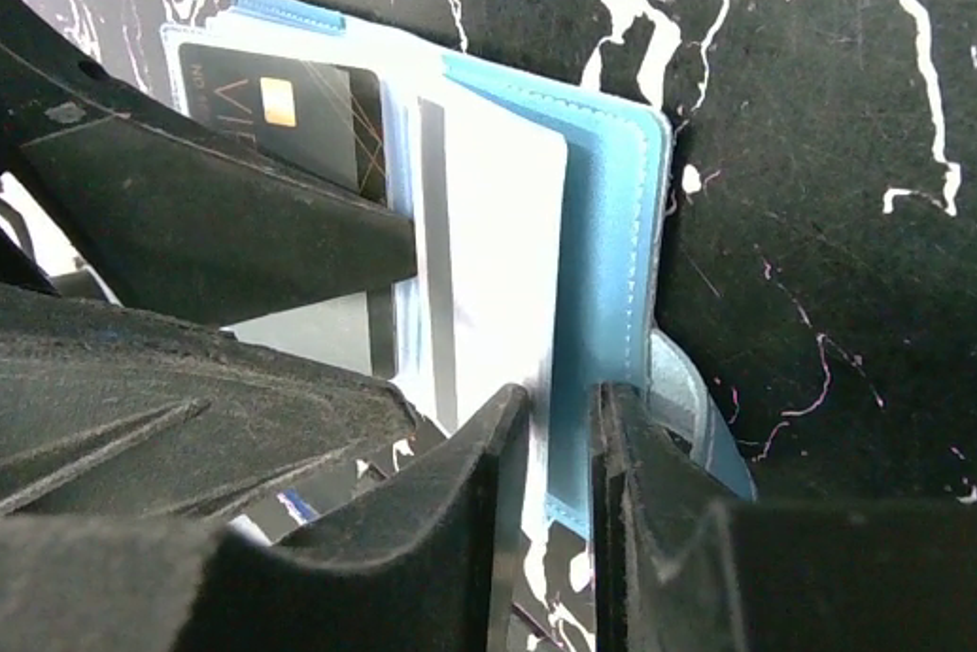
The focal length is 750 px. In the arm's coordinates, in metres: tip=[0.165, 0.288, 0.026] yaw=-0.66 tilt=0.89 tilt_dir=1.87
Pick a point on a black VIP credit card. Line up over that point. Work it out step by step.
Black VIP credit card: at (308, 114)
Going straight down, the gripper lands at: (570, 389)
Gap right in the picture ≈ -0.081 m
Gap up in the picture ≈ 0.047 m
Picture right, in the arm's axes = (cos(yaw), sin(yaw)) = (cos(-0.66), sin(-0.66)) = (0.790, -0.613)
Picture up, in the arm's axes = (-sin(yaw), cos(yaw)) = (0.613, 0.790)
Move = gap right · picture right + gap up · picture up = -0.081 · (0.790, -0.613) + 0.047 · (0.613, 0.790) = (-0.035, 0.087) m
Goal = tip + move = (0.165, 0.288) + (-0.035, 0.087) = (0.130, 0.375) m
Length of the move = √((-0.035)² + 0.087²) = 0.094 m
Lined up before moving (within 0.02 m)? 0.094 ≥ 0.02, so no
